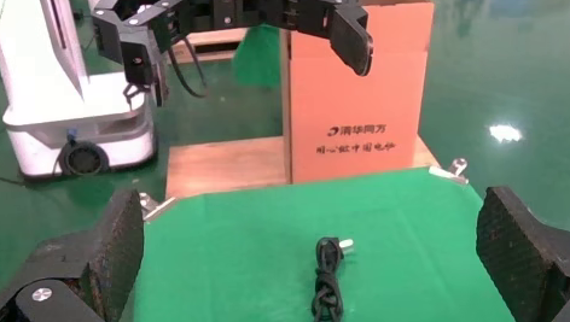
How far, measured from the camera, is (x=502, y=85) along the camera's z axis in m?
2.738

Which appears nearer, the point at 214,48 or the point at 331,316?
the point at 331,316

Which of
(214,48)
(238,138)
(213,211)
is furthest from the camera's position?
(214,48)

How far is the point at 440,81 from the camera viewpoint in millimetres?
2798

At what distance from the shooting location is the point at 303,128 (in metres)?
1.664

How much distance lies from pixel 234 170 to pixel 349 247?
1.473 metres

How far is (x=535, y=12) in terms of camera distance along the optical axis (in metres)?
3.569

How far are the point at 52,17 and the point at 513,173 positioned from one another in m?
1.930

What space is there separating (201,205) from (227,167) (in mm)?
1339

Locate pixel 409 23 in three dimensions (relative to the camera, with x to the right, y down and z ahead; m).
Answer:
(0.356, -0.391, 1.518)

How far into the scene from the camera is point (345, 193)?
96.4 cm

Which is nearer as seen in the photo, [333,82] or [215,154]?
[333,82]

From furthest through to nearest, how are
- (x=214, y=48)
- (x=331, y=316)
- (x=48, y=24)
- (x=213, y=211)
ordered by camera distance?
(x=214, y=48) > (x=48, y=24) > (x=213, y=211) > (x=331, y=316)

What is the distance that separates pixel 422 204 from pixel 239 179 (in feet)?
4.404

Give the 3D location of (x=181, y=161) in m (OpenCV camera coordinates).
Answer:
(-0.460, 0.002, 2.345)

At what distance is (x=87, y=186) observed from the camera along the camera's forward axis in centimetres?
230.1

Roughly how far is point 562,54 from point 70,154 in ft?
8.788

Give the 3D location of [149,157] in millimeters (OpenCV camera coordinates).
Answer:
(-615, -14, 2379)

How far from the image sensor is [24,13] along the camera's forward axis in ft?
6.657

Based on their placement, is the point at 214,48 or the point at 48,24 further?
the point at 214,48

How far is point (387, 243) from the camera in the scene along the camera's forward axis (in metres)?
0.851

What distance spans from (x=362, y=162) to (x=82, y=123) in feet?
3.937

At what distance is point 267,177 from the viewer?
7.214 feet
